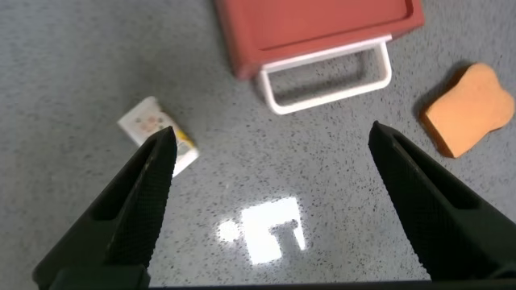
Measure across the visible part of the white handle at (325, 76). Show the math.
Physical size ≈ 15.1 cm
Opposite edges: (263, 92), (389, 60)
Size in the image = √((389 − 263)² + (92 − 60)²) = 130 px
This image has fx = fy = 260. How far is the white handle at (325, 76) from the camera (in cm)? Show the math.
Depth = focal length × physical size / size in the image = 260 × 15.1 / 130 = 30.2 cm
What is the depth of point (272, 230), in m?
0.33
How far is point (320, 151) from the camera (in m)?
0.33
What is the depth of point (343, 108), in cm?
33.7
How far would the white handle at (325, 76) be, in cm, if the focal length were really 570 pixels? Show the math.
Depth = focal length × physical size / size in the image = 570 × 15.1 / 130 = 66.2 cm
